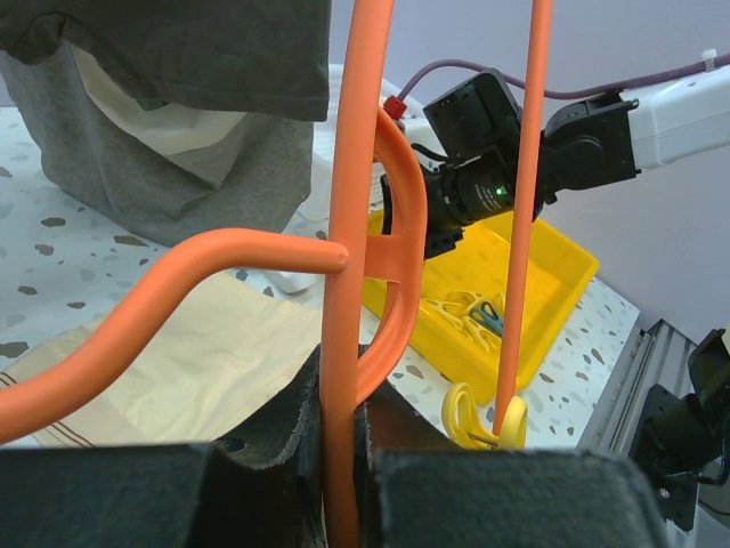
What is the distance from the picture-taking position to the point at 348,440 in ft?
0.24

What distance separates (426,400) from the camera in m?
0.43

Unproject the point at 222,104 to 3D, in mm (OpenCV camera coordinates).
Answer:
(-107, -124, 318)

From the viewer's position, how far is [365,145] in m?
0.09

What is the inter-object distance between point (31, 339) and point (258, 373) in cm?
16.9

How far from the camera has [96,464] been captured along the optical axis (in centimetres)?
3.3

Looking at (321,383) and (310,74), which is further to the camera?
(310,74)

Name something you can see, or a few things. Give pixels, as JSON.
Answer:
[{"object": "hanger", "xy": [347, 171]}]

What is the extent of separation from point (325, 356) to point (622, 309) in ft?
2.46

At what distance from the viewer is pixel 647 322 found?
744 millimetres

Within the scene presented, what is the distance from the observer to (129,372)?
1.094ft

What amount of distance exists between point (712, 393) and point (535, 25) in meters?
0.43

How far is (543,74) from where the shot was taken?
0.506 ft

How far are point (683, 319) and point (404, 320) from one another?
2.585 ft

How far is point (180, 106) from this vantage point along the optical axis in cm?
34.3

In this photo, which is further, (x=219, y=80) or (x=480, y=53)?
(x=480, y=53)

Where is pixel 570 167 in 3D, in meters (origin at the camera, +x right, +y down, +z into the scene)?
(0.153, -0.085, 0.342)

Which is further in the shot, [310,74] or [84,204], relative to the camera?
[84,204]
